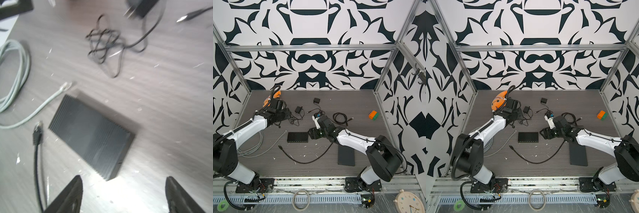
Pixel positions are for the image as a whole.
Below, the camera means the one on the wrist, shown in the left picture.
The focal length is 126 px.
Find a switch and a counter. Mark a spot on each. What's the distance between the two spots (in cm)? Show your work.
Switch: pixel (92, 135), depth ≈ 18.7 cm
Counter: pixel (205, 123), depth ≈ 15.9 cm
Difference across the image ≈ 15.1 cm
Depth difference = 18.7 − 15.9 = 2.8 cm
Straight-line distance = √(difference across the image² + depth difference²) = √(15.1² + 2.8²) = 15.4 cm
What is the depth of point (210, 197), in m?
0.142
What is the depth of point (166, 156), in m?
0.168
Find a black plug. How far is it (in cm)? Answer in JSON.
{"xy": [38, 131], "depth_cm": 25.9}
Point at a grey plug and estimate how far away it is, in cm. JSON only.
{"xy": [67, 86], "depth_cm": 26.6}
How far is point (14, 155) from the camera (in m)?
0.282
